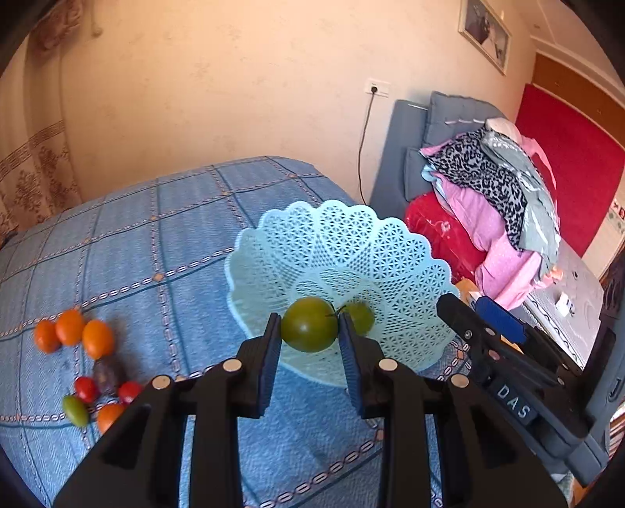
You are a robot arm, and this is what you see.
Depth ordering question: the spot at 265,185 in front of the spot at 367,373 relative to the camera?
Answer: No
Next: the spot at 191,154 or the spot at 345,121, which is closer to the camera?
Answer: spot at 191,154
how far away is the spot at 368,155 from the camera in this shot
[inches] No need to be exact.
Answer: 54
